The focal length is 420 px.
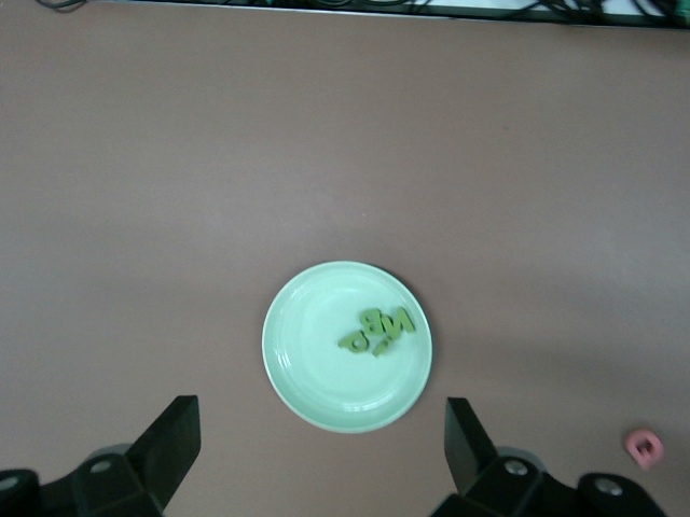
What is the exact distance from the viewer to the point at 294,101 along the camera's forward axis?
0.509 metres

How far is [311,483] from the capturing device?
0.522m

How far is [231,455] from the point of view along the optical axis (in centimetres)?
53.8

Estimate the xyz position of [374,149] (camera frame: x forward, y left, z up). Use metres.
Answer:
(0.496, -0.031, 0.135)

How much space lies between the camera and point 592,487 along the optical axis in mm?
96

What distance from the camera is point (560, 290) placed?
46.8cm

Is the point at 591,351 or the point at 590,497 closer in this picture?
the point at 590,497

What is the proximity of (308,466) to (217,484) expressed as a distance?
128 millimetres

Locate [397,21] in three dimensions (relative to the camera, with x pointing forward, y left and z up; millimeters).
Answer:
(487, -57, 285)

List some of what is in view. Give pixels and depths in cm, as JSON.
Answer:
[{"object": "green plate", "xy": [336, 390], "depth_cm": 50.7}]

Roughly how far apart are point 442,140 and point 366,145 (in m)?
0.089

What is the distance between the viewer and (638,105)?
1.474 ft

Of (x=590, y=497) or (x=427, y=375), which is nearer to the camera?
(x=590, y=497)

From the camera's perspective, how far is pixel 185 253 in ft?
1.766

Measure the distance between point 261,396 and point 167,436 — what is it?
424 mm

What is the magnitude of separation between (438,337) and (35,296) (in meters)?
0.550

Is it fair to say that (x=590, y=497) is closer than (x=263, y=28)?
Yes

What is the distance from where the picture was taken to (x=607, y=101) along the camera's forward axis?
1.490 ft
